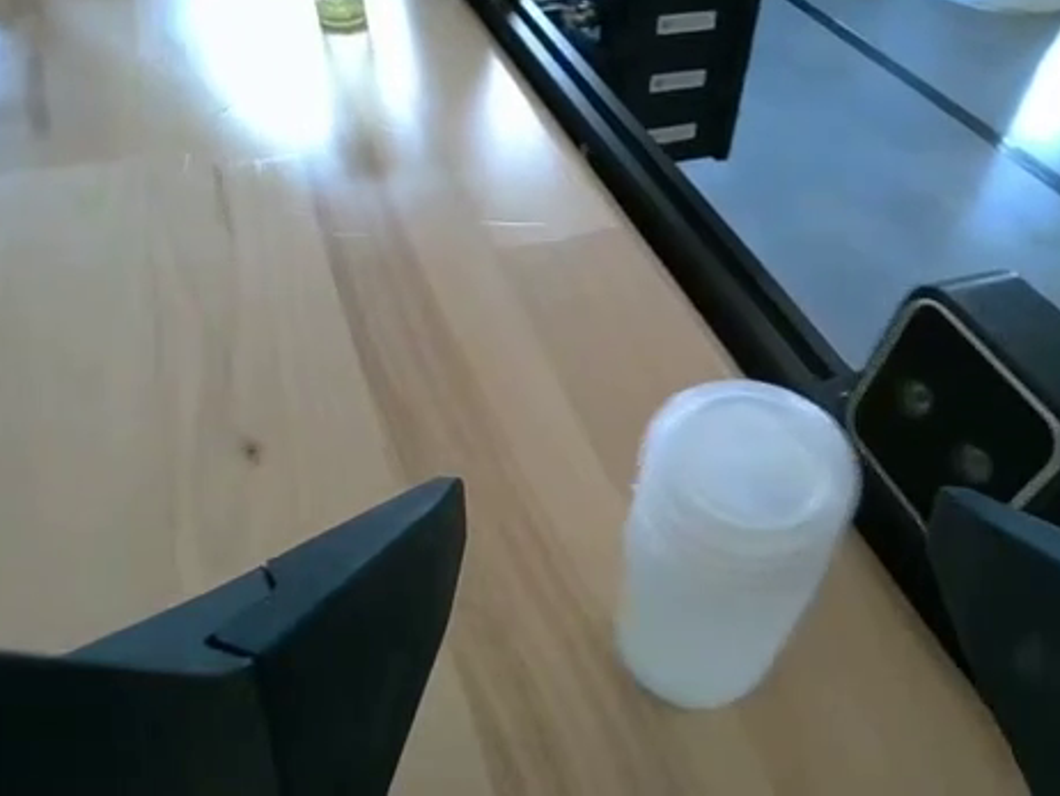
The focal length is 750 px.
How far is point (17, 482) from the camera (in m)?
0.166
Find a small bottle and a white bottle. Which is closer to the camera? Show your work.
Small bottle: pixel (343, 14), depth ≈ 33.0 cm
White bottle: pixel (746, 464), depth ≈ 11.0 cm
Compare the depths: 11.0 < 33.0
Closer to the camera: white bottle
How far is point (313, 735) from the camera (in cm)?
6.7
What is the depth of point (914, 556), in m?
0.169
